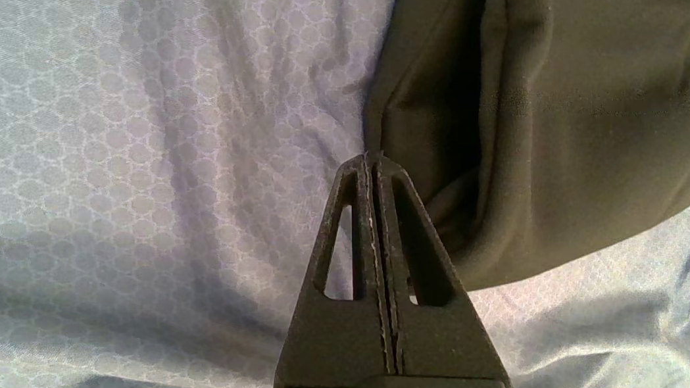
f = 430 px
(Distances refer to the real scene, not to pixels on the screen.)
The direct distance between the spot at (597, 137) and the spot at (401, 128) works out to 83 mm.
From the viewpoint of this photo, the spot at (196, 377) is 159 mm away.
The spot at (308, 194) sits 180 mm from the camera.
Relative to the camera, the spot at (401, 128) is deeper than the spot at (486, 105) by 31 mm.
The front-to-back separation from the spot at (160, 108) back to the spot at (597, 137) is 45 mm.
